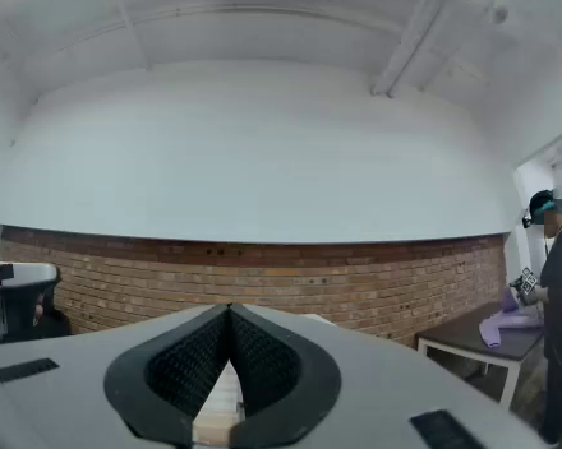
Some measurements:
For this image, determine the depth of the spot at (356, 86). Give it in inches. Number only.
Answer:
66.5
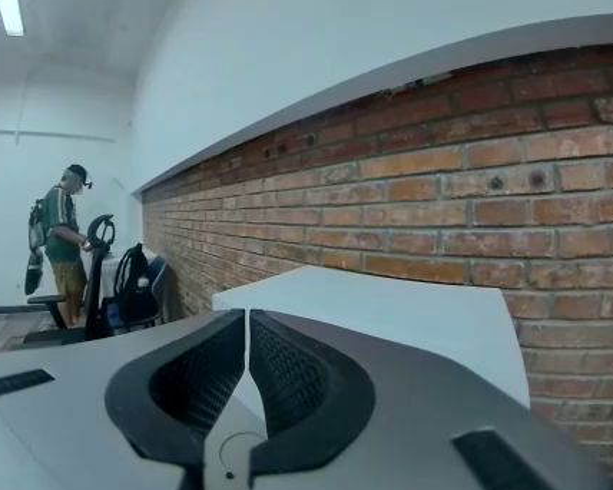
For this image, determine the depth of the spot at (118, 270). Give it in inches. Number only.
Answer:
51.7
